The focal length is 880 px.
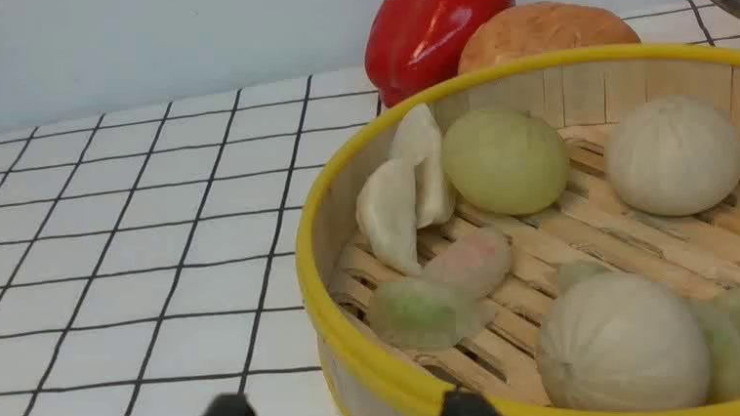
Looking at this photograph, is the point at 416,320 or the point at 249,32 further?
the point at 249,32

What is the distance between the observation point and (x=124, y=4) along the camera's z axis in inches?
21.94

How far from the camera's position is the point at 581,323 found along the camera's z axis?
0.867 feet

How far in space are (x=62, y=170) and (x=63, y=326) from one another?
0.156 metres

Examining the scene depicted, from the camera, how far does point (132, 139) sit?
21.79 inches

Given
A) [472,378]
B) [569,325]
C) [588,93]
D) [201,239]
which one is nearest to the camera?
[569,325]

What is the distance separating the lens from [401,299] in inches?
12.74

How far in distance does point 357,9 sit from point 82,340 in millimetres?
279

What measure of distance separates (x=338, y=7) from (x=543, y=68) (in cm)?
20.1

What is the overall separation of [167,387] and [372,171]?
126mm

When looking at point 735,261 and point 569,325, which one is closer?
point 569,325

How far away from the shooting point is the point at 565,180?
14.66 inches

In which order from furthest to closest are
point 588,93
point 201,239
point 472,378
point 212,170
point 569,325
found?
1. point 212,170
2. point 201,239
3. point 588,93
4. point 472,378
5. point 569,325

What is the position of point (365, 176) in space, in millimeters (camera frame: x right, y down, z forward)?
(-2, -14, 380)

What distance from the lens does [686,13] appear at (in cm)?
55.1

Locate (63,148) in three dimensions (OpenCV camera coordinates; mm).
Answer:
(-196, -38, 558)

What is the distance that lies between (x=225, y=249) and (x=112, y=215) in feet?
0.279

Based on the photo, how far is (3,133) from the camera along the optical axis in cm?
59.3

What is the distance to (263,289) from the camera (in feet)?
1.334

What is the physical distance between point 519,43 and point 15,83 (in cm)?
34.3

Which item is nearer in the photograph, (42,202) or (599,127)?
(599,127)

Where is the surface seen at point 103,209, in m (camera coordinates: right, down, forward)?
(-0.149, 0.001, 0.489)

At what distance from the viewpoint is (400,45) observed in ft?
1.583
